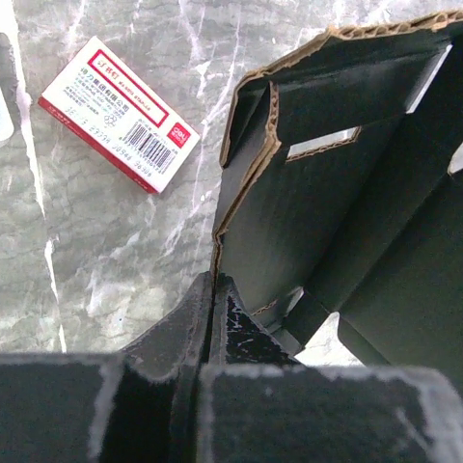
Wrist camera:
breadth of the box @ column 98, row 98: 39 millimeters
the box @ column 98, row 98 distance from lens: 190 millimeters
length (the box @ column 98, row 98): 67 millimeters
